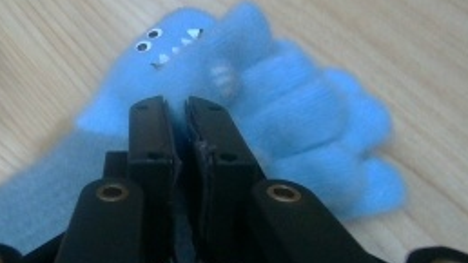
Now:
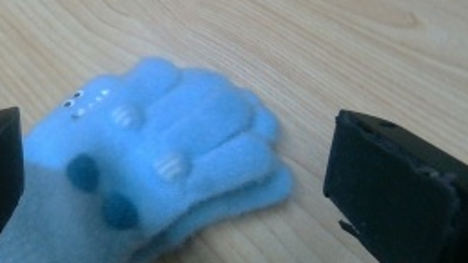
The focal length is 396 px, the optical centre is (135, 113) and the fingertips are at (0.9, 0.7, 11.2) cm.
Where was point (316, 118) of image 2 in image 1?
[428, 116]
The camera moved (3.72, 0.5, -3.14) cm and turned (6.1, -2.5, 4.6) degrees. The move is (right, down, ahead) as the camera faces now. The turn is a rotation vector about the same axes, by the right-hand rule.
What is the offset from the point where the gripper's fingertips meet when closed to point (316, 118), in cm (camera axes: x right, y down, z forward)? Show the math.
Match in image 1: (428, 116)
Lens distortion: small
Corrected for the turn = (428, 116) rotated by (-6.1, 2.5, -4.6) degrees = (458, 134)
Disparity in x = 458 - 316 = 142 px
Pixels from centre = 458 - 135 = 323 px
Depth = (focal length * move right - pixels from centre * move ahead) / disparity = (396 * 3.72 - 323 * (-3.14)) / 142 = (1473.12 - (-1014.22)) / 142 = 2487.34 / 142 = 17.5 cm
Right of the camera = (x - centre x) * depth / focal length = (316 - 135) * 17.5 / 396 = 8.0 cm
Down from the camera = (y - centre y) * depth / focal length = (118 - 113) * 17.5 / 396 = 0.2 cm
From the fingertips = (right, down, depth) - fingertips = (8.0, 0.2, 17.5) - (0.9, 0.7, 11.2) = (7.1, -0.5, 6.3) cm
Between the fingers? no
